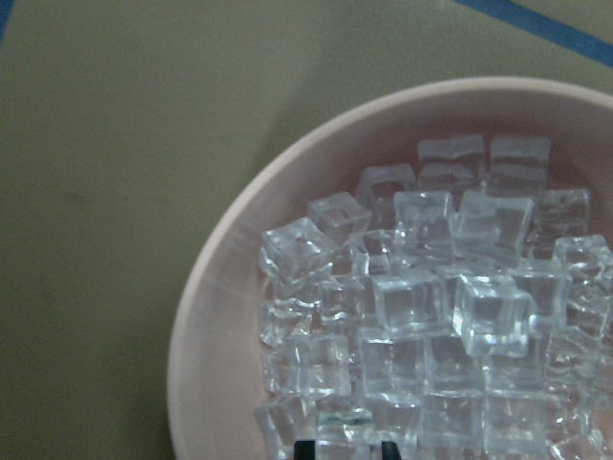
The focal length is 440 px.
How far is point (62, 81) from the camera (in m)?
0.234
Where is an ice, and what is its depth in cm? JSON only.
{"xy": [339, 216], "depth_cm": 18.9}
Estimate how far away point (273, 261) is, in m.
0.182
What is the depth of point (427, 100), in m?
0.133
